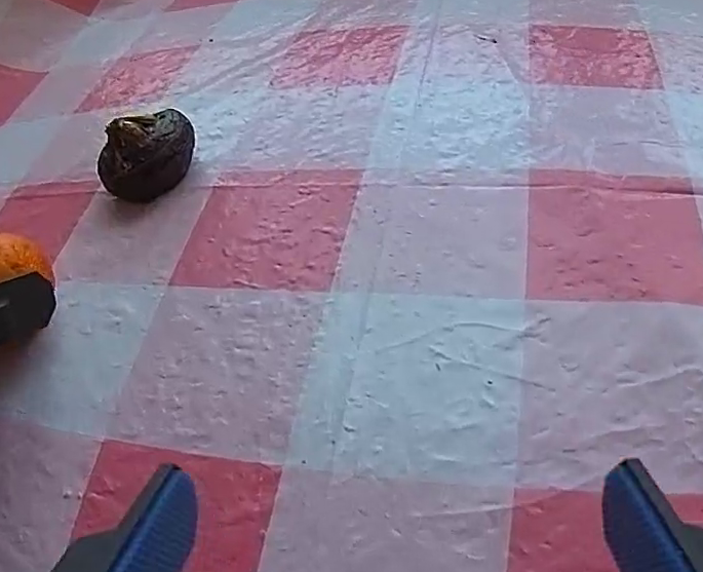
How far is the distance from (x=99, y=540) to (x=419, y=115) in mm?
193

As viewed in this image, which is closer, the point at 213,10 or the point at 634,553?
the point at 634,553

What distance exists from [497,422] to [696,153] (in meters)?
0.128

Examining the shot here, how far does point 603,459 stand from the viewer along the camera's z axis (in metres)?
0.137

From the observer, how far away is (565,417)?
0.480ft

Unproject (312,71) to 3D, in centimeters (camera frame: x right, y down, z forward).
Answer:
(-1.8, -9.6, 27.4)

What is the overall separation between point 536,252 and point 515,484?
0.240 ft

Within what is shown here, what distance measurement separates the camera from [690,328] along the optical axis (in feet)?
0.506

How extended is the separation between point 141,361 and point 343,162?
0.099 m

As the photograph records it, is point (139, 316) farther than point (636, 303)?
Yes

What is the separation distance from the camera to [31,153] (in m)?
0.286

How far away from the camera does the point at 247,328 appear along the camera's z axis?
18.4 cm

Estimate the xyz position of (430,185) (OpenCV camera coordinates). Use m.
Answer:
(0.026, -0.034, 0.209)

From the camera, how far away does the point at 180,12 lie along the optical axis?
362 mm

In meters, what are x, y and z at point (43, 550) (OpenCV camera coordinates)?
(-0.086, 0.071, 0.149)

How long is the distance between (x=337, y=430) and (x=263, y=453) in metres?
0.020

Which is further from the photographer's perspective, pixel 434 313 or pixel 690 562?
pixel 434 313

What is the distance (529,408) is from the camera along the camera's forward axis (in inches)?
5.92

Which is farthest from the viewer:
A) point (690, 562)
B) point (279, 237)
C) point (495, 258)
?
point (279, 237)

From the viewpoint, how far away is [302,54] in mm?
287

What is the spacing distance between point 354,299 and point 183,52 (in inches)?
8.24

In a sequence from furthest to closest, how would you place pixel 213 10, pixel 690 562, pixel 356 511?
1. pixel 213 10
2. pixel 356 511
3. pixel 690 562

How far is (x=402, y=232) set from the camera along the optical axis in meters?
0.197
